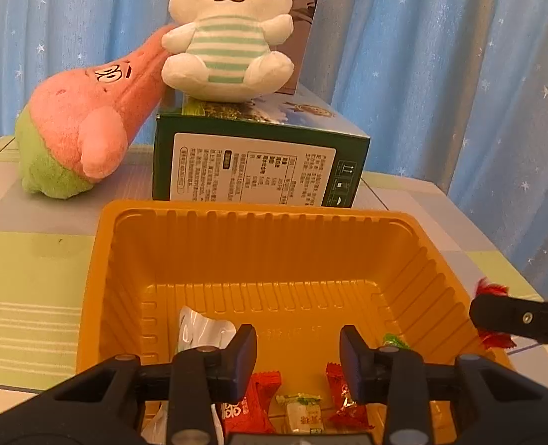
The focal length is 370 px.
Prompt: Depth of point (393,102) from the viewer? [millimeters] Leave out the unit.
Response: 673

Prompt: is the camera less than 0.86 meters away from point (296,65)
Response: yep

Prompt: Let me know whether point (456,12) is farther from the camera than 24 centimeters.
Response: yep

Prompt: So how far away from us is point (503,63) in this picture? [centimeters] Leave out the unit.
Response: 56.6

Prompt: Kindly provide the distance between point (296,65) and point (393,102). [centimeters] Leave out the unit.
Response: 32.1

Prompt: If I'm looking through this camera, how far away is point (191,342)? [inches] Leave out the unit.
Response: 9.1

